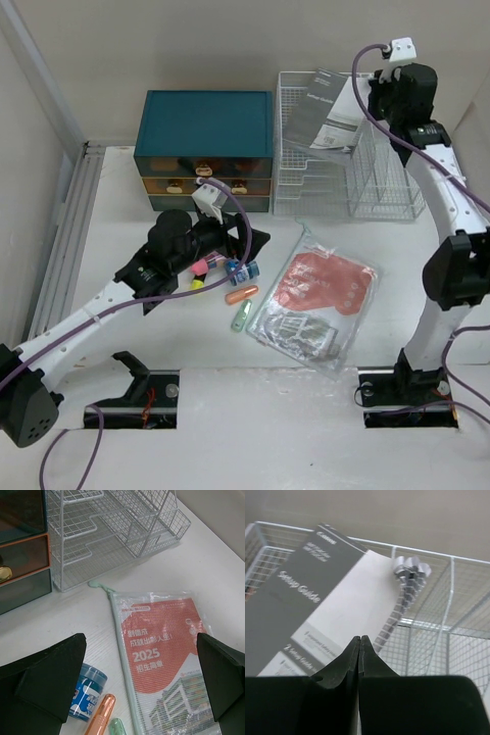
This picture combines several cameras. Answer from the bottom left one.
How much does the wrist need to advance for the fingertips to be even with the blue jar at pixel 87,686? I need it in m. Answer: 0.022 m
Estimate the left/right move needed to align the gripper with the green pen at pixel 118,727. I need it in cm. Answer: 4.2 cm to the left
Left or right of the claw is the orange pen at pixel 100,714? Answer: left
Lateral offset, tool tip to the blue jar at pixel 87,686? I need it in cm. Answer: 8.2 cm to the left
